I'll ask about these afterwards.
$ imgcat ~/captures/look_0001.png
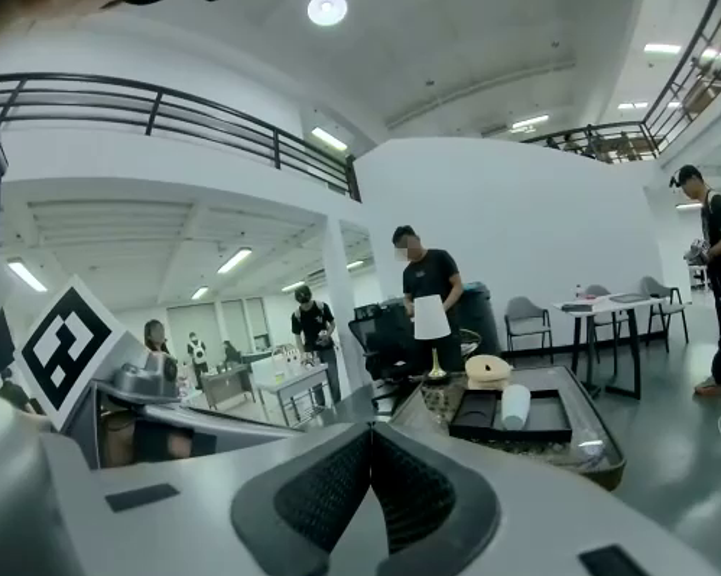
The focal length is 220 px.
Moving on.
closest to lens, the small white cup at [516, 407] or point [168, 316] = the small white cup at [516, 407]
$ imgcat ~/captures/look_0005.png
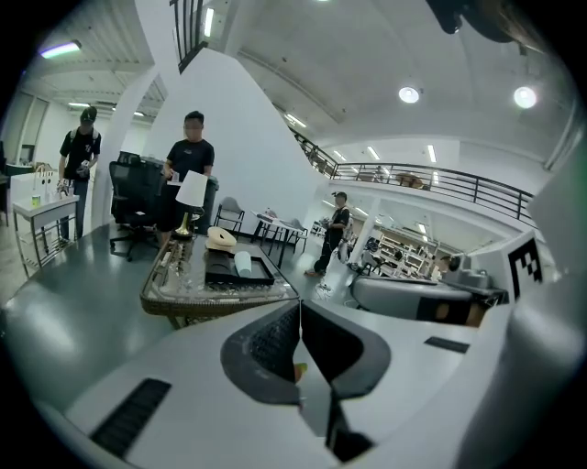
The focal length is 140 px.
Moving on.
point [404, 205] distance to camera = 12 feet
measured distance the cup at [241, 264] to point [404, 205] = 15 feet
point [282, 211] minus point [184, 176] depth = 8 feet
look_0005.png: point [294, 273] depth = 8 feet
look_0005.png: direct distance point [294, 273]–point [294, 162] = 9 feet
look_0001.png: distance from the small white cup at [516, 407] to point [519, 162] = 11 feet
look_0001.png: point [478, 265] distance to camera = 9 feet
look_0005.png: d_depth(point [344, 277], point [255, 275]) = 8 feet
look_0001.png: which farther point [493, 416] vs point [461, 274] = point [461, 274]
